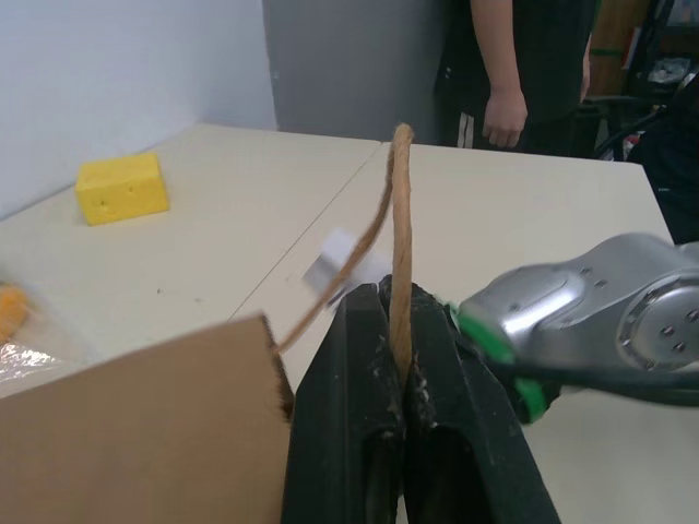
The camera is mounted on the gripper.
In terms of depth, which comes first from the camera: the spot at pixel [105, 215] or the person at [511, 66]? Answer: spot at pixel [105, 215]
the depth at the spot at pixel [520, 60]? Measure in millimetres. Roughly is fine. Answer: 870
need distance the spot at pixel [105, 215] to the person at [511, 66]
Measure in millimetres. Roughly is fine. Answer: 746
